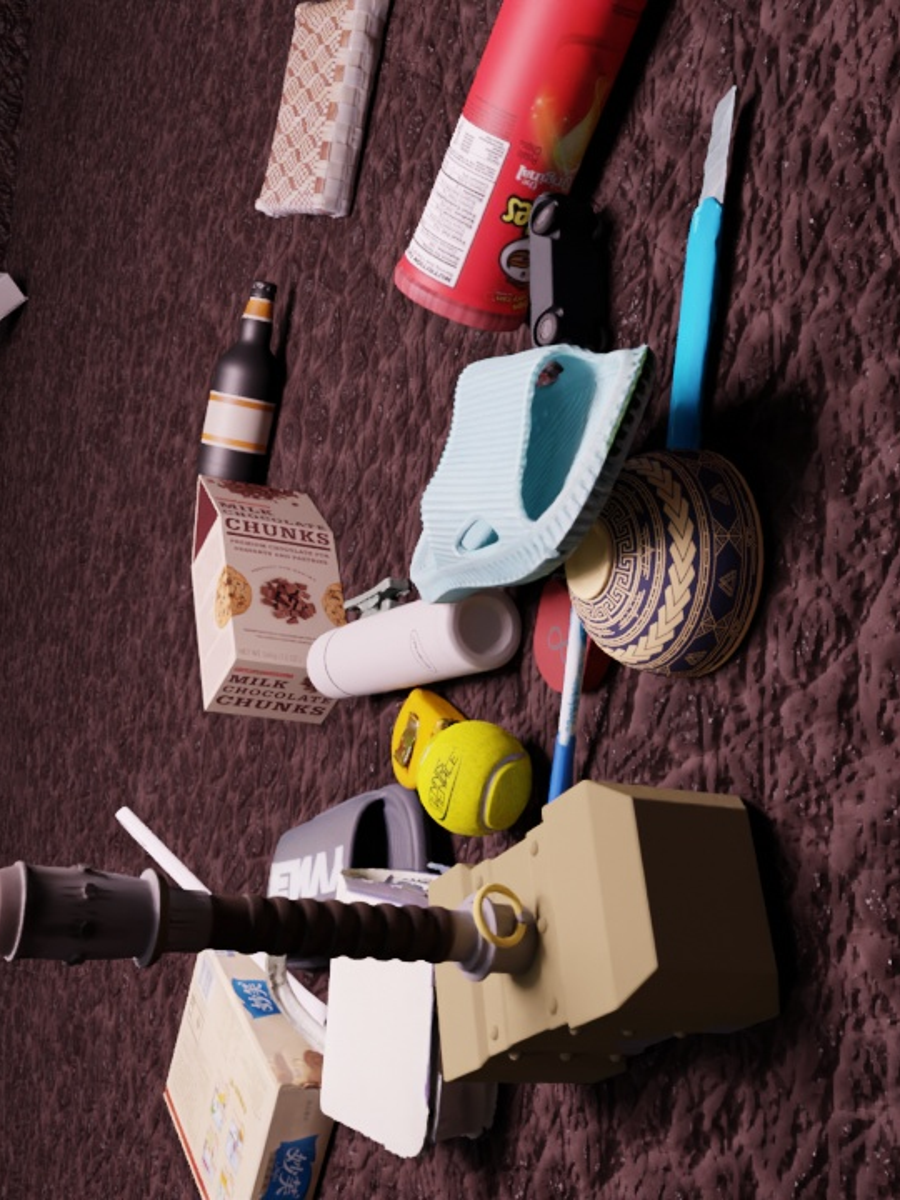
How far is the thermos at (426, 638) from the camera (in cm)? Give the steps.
Opposite edges: (306, 667), (521, 621)
Actual size across the line of sight ≈ 14.4 cm
Apparent size = √((521 − 306)² + (667 − 621)²) = 220 px
Focal length ≈ 1530 px
Depth = focal length × actual size / apparent size = 1530 × 14.4 / 220 = 100.1 cm
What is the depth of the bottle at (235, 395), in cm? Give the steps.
Opposite edges: (263, 280), (229, 480)
Actual size across the line of sight ≈ 18.2 cm
Apparent size = √((263 − 229)² + (480 − 280)²) = 203 px
Depth = focal length × actual size / apparent size = 1530 × 18.2 / 203 = 137.2 cm
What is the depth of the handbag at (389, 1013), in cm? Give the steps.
Opposite edges: (337, 868), (418, 1154)
Actual size across the line of sight ≈ 17.8 cm
Apparent size = √((418 − 337)² + (1154 − 868)²) = 297 px
Depth = focal length × actual size / apparent size = 1530 × 17.8 / 297 = 91.7 cm
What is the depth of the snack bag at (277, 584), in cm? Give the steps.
Opposite edges: (273, 487), (262, 718)
Actual size across the line of sight ≈ 18.1 cm
Apparent size = √((273 − 262)² + (718 − 487)²) = 231 px
Depth = focal length × actual size / apparent size = 1530 × 18.1 / 231 = 119.9 cm
